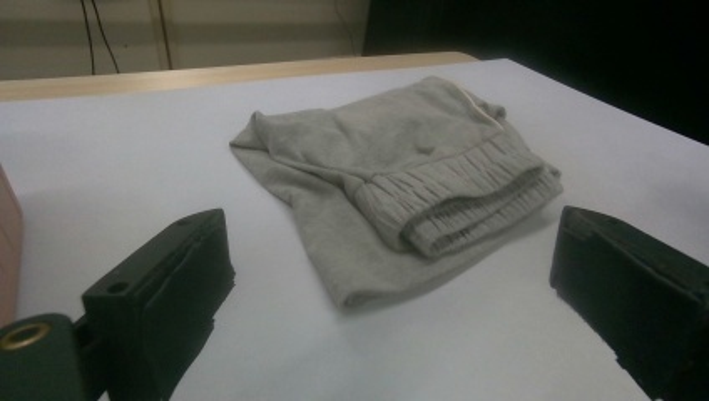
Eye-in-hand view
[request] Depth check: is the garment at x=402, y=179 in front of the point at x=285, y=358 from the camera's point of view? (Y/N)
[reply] N
